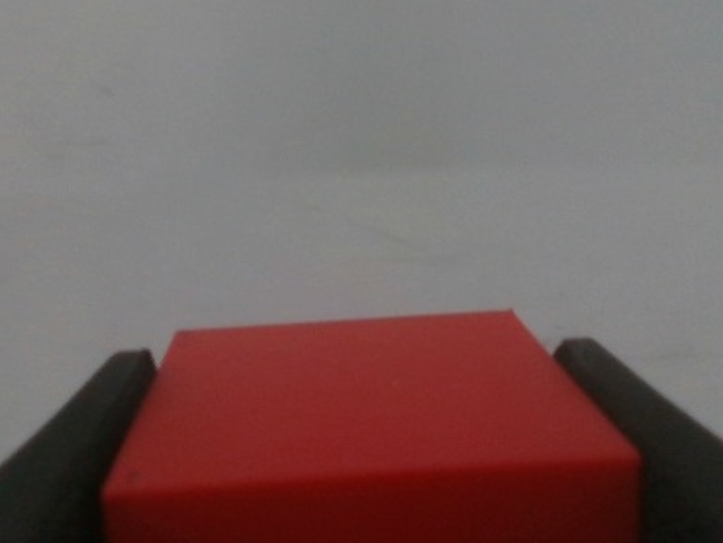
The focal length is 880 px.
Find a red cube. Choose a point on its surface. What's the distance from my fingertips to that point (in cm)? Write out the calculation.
Where the fingertips would meet: pixel (376, 407), depth: about 11.9 cm
Red cube: pixel (388, 428), depth: about 10.3 cm
Ahead = object depth - fingertip depth = 10.3 - 11.9 = -1.6 cm
Right of the fingertips: about 0.1 cm
Down from the fingertips: about -0.1 cm
Straight-line distance = sqrt(ahead^2 + right^2 + down^2) = sqrt((-1.6)^2 + 0.1^2 + (-0.1)^2) = 1.6 cm
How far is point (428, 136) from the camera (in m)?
0.22
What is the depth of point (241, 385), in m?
0.12
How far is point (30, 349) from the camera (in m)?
0.21
